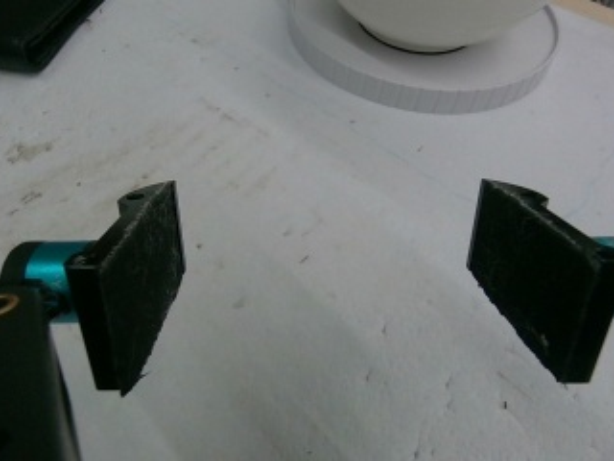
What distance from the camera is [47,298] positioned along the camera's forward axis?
0.248 feet

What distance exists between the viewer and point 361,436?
0.138 m

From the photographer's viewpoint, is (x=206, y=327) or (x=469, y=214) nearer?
(x=206, y=327)

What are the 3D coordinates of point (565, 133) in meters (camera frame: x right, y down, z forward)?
(0.138, -0.052, 0.226)

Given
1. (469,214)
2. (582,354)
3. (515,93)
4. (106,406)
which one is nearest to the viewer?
(582,354)

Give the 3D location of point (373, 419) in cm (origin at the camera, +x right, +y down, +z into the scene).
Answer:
(2.2, 6.4, 14.1)

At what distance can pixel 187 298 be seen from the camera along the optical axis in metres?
0.161

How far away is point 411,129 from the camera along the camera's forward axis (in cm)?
22.2

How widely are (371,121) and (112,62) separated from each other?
0.157 metres

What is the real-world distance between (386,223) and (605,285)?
115 mm

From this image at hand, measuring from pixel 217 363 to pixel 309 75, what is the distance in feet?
0.561

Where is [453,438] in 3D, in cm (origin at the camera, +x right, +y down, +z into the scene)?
(4.8, 6.9, 13.9)

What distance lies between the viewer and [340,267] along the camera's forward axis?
0.567 ft

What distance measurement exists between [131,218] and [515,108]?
224 millimetres

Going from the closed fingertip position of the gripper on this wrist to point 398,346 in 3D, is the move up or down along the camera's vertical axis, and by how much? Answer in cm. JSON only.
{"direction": "down", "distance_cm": 3.7}

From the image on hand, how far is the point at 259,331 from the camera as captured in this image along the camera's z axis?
15.6cm

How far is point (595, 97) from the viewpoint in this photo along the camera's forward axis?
24.5cm

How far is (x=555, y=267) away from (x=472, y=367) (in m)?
0.083

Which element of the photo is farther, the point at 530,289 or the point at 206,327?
the point at 206,327

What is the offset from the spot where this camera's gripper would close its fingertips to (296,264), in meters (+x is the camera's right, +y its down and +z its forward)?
(-0.009, 0.007, 0.060)

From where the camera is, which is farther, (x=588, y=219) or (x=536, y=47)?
(x=536, y=47)

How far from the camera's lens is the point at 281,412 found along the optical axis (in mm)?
140

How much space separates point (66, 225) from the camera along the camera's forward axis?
17.7 cm

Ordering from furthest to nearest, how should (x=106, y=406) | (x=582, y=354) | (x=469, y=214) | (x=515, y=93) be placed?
(x=515, y=93)
(x=469, y=214)
(x=106, y=406)
(x=582, y=354)

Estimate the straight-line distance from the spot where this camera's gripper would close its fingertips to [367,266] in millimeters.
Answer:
65

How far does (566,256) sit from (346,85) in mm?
181

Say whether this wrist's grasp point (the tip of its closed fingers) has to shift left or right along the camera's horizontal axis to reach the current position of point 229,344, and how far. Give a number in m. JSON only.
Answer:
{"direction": "left", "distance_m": 0.034}
